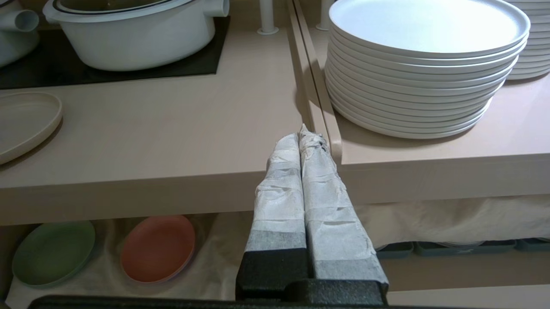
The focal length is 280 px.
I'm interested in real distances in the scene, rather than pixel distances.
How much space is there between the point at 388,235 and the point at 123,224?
707 millimetres

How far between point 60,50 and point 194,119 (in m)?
0.47

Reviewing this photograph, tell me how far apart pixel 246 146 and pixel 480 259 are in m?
0.70

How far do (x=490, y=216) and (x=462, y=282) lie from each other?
0.19 m

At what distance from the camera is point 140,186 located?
35.6cm

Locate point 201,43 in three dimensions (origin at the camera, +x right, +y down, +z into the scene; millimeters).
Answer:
(-161, -235, 583)

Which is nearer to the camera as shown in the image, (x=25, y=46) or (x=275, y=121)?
(x=275, y=121)

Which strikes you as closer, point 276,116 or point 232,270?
point 276,116

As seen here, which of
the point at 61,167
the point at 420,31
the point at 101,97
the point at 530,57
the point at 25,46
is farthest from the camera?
the point at 25,46

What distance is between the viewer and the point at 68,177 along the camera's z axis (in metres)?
0.35

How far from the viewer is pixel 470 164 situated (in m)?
0.35

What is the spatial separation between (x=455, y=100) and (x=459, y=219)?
395 mm

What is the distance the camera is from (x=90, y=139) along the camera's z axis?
40.8 centimetres

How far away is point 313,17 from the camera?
69.8cm

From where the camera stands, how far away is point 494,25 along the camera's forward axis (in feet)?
1.03

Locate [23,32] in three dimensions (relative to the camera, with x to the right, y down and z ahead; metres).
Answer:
(-0.564, -0.271, 0.610)

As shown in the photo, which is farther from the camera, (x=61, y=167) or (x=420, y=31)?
(x=61, y=167)

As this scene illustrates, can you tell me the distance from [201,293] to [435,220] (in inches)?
21.83

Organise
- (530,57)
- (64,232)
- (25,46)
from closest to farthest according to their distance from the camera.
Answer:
(530,57), (25,46), (64,232)

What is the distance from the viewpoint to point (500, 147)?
13.66 inches

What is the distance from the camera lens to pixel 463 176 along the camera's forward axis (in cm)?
36.3

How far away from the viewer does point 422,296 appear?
679mm

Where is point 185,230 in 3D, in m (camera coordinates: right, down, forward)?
(-0.243, 0.198, 0.727)
